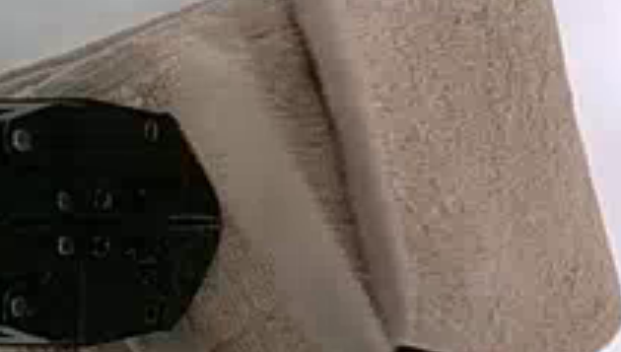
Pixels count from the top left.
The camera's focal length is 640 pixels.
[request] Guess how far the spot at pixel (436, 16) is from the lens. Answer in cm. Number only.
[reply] 19.2
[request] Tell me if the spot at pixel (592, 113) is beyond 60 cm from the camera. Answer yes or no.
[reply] No
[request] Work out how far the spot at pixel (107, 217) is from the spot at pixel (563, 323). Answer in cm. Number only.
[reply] 16.2
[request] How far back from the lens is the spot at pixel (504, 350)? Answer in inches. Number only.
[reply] 8.2
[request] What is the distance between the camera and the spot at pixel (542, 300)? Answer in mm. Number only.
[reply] 218
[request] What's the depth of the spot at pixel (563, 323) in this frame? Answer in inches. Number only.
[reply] 8.8
